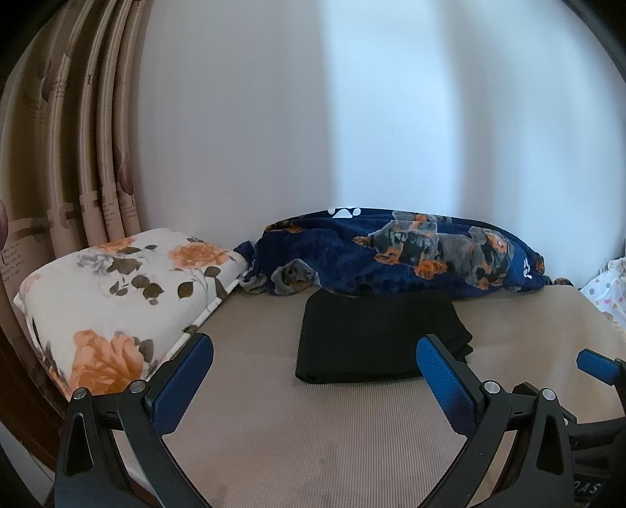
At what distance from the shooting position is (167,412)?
0.203ft

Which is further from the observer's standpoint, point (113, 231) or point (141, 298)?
point (113, 231)

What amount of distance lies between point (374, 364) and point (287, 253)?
339 millimetres

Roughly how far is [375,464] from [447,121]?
2.494 ft

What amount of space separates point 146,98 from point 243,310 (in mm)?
863

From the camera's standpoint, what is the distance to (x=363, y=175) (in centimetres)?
61.1

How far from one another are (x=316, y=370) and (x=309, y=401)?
0.171ft

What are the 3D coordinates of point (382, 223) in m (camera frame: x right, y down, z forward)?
(0.172, -0.104, 0.582)

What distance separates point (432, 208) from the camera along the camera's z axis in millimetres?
606

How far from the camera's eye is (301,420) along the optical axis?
28.3 centimetres

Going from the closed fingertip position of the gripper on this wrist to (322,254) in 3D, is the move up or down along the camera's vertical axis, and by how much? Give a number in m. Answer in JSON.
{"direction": "up", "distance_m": 0.060}

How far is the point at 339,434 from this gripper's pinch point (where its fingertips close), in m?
0.229

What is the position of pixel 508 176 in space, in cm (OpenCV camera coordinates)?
(58.6, -26.8, 51.1)

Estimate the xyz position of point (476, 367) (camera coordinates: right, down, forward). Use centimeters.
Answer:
(28.6, 17.9, 32.4)

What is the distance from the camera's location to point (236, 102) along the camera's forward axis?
0.572m

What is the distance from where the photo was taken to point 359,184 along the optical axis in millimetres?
622

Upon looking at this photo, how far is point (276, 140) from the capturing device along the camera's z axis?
610mm

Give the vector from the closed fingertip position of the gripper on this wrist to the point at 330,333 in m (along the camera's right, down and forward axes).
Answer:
(0.031, 0.092, 0.304)

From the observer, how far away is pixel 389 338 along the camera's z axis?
409 millimetres

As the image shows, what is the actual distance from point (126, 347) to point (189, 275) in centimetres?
24.2

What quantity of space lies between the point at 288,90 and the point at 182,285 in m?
0.584

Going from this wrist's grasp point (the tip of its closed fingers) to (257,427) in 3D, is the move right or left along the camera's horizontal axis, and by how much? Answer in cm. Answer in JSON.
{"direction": "left", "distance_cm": 7.7}

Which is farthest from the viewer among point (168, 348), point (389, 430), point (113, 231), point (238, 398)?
point (113, 231)

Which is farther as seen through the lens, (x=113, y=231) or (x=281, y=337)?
(x=113, y=231)

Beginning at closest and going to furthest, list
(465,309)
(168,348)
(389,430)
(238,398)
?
(389,430)
(238,398)
(168,348)
(465,309)

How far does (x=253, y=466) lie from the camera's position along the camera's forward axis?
0.695ft
